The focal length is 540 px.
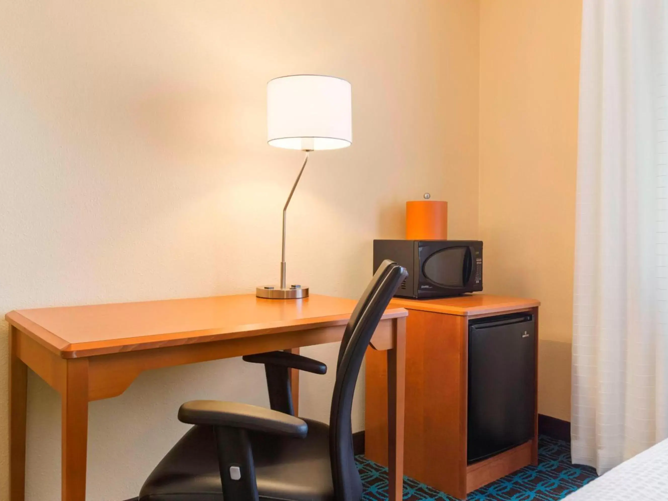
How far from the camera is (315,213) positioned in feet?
7.71

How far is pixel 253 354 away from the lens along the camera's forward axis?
5.02 feet

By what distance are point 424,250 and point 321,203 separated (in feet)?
1.63

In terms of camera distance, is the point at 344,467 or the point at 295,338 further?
the point at 295,338

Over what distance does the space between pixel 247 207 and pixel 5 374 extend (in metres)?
0.99

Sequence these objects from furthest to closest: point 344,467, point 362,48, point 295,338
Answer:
point 362,48 > point 295,338 > point 344,467

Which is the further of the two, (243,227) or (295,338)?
(243,227)

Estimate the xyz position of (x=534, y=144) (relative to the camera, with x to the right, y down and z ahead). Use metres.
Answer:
(1.02, -0.54, 2.73)

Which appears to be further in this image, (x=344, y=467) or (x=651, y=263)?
(x=651, y=263)

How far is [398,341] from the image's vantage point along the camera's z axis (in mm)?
1719

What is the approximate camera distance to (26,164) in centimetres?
170

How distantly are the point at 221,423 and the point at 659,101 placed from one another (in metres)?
2.02

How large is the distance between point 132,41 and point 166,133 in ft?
1.06

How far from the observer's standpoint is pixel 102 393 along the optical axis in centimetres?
121

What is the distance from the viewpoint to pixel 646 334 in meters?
2.09

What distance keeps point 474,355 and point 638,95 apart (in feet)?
3.99

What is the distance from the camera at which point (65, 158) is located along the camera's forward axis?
1765mm

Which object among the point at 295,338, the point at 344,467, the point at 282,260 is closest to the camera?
the point at 344,467

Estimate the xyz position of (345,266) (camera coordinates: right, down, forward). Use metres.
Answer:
(0.05, 0.07, 2.46)

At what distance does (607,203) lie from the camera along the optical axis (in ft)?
7.22

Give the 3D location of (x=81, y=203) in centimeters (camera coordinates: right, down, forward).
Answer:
(-83, -16, 179)

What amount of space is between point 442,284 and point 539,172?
0.87m

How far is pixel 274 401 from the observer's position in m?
1.68
